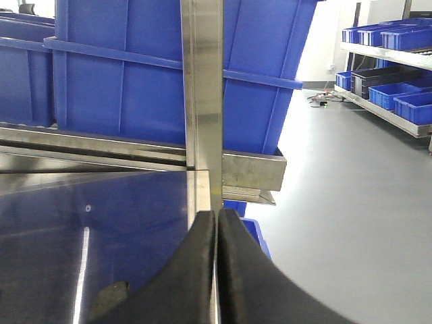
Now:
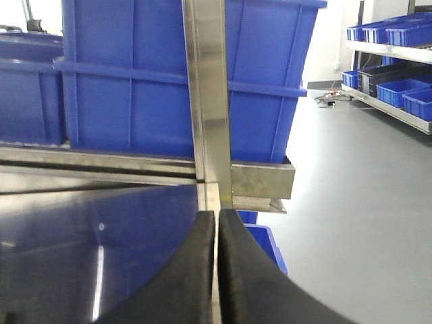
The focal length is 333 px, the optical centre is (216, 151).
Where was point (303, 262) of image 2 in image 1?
[289, 258]
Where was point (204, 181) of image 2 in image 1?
[194, 168]
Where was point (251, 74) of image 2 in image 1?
[246, 62]
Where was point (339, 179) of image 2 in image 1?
[328, 178]
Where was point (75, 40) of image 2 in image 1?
[67, 19]
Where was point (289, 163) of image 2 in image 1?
[280, 155]
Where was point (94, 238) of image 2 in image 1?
[79, 220]
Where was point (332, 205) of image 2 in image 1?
[320, 203]
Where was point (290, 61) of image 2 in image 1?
[287, 51]
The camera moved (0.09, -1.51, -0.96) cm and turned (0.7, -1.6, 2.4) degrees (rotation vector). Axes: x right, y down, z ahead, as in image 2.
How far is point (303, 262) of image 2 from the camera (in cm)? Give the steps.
Match in image 1: (289, 258)
Lens distortion: small
With the camera's turn undone = (289, 258) rotated by (-0.7, 1.6, -2.4) degrees = (304, 260)
Shift in y = 260 - 262 = -2 px, too small to triangulate
Depth by eye: about 171.0 cm
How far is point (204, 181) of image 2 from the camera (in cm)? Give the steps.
Match in image 1: (194, 168)
Lens distortion: small
With the camera's turn undone = (194, 168) rotated by (-0.7, 1.6, -2.4) degrees = (204, 173)
Shift in y = 173 - 181 = -8 px, too small to triangulate
Depth by eye: about 60.9 cm
